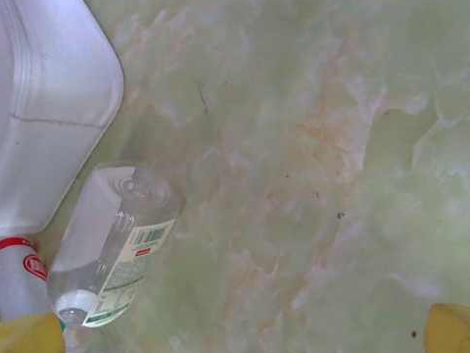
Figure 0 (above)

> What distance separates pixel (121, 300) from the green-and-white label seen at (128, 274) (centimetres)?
About 3.7 cm
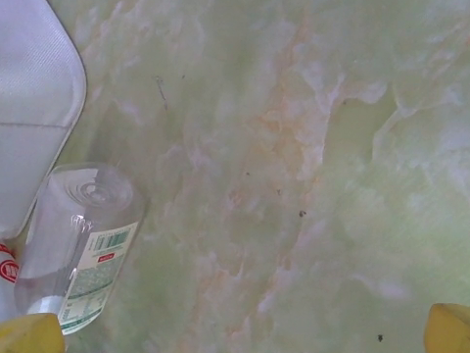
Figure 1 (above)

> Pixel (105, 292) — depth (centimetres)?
About 29.7 cm
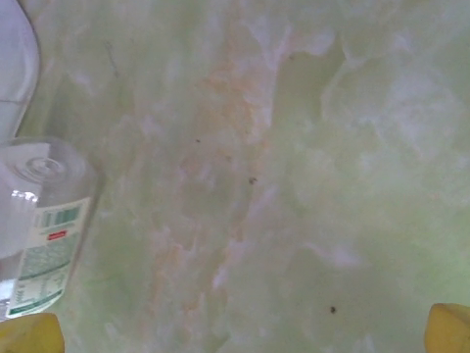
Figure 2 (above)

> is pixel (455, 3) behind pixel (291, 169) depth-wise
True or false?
False
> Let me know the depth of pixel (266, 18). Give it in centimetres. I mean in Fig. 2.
About 18.0 cm
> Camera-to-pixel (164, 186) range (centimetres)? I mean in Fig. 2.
About 23.4 cm
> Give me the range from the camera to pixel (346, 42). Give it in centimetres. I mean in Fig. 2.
About 15.8 cm
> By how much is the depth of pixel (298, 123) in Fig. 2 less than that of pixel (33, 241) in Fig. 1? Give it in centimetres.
8.9 cm
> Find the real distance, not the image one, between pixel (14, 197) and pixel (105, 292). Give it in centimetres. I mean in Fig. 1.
About 15.0 cm
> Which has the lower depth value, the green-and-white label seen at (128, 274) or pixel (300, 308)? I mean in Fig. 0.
Pixel (300, 308)
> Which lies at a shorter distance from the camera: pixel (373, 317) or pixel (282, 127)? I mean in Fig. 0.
Pixel (373, 317)
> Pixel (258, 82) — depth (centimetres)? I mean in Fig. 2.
About 18.6 cm
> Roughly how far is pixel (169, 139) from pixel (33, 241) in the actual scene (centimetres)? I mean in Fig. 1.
About 11.8 cm
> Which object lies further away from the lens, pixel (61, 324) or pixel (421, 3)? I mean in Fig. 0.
Pixel (61, 324)
